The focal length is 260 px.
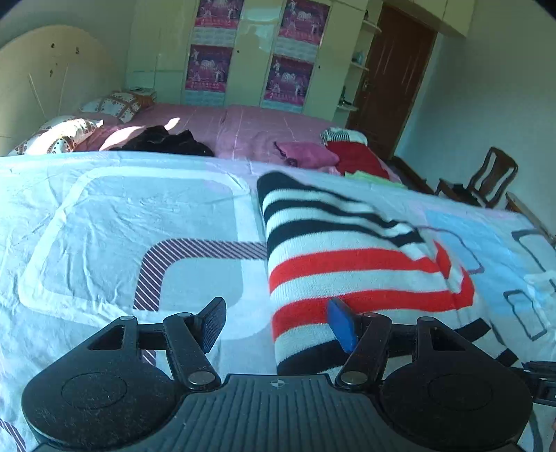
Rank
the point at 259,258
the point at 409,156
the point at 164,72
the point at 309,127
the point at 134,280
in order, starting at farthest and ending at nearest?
the point at 409,156 > the point at 164,72 > the point at 309,127 > the point at 259,258 > the point at 134,280

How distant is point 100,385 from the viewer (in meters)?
0.049

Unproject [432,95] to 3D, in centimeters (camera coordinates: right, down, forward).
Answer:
(193.1, -185.6, 248.1)

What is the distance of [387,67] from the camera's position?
241.9 centimetres

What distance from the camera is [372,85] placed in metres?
2.577

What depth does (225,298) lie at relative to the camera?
0.209m

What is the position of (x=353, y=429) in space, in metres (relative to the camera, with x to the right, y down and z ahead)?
(0.016, 0.041, 0.045)

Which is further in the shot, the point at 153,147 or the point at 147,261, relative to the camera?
the point at 153,147

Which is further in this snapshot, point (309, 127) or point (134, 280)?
point (309, 127)

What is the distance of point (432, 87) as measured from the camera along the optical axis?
96.33 inches

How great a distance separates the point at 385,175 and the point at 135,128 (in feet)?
4.347

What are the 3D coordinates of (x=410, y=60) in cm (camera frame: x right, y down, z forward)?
(162.2, -224.9, 234.1)

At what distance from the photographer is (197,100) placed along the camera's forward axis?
2.099 m

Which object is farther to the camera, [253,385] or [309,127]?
[309,127]

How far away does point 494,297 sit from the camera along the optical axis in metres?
0.290

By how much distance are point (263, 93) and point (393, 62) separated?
1.726 m

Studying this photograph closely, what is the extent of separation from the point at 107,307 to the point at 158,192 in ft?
0.571

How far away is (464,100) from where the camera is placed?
2.005m

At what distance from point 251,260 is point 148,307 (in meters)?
0.105

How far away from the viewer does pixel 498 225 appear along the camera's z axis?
1.666ft

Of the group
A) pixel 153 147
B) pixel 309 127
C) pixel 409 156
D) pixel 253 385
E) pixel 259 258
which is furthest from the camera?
pixel 409 156

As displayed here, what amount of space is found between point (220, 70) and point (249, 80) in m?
0.288

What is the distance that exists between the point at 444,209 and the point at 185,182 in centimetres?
49.2
